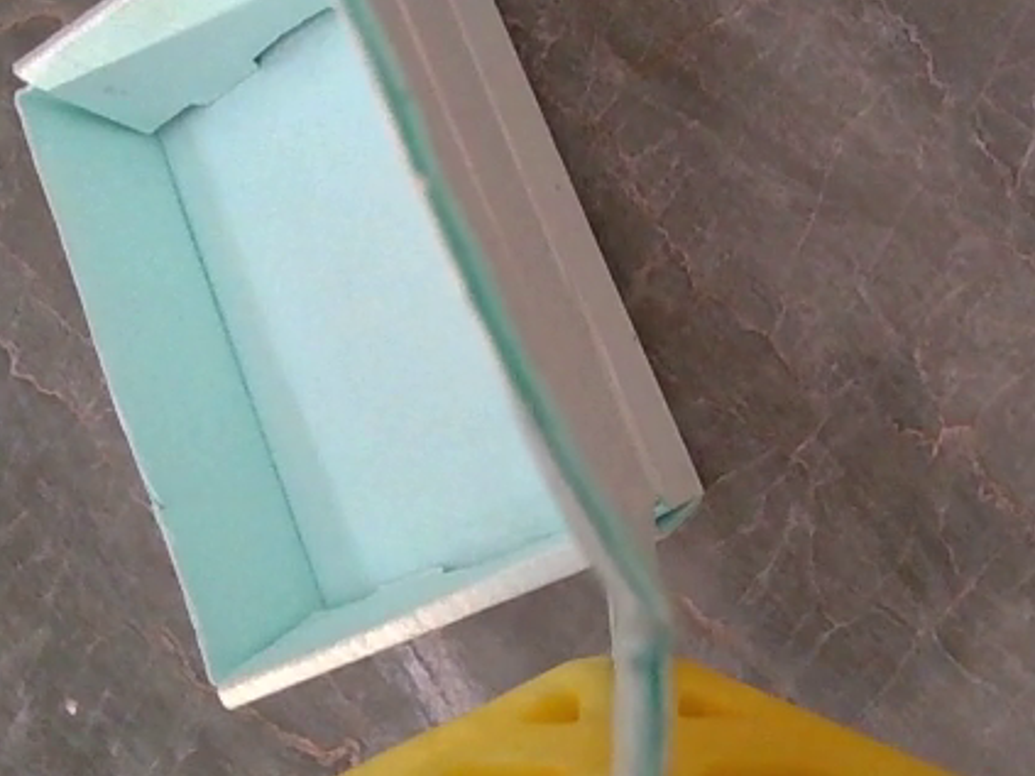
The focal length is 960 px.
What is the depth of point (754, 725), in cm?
7.6
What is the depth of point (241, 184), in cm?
24.4
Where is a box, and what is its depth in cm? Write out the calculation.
Pixel: (356, 490)
Edge pixels: (100, 357), (559, 161)
Size in the image = √((559 - 100)² + (357 - 161)²) = 499 px
Actual size ≈ 11.2 cm
Depth = focal length × actual size / size in the image = 960 × 11.2 / 499 = 21.5 cm
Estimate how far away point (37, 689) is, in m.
0.25
